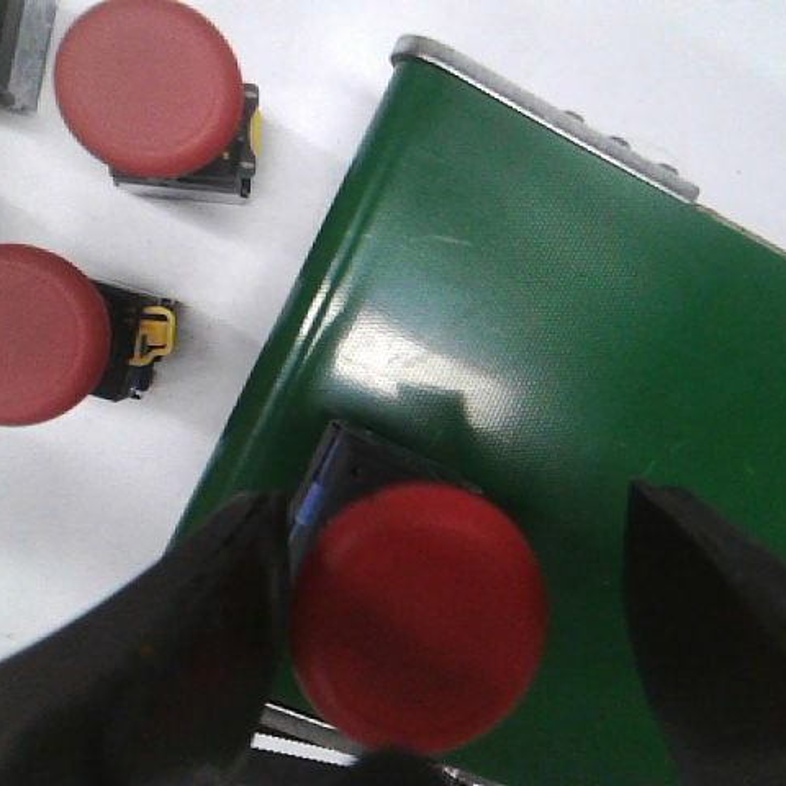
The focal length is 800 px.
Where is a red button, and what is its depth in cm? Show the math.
Location: (420, 613)
Edges: (293, 600), (545, 634)
Size in pixels = sqrt((545 - 293)^2 + (634 - 600)^2) = 254 px
Physical size: about 3.6 cm
Depth = focal length * physical size / size in pixels = 800 * 3.6 / 254 = 11.3 cm
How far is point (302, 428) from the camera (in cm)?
18.6
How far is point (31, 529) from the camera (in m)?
0.24
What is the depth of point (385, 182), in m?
0.19
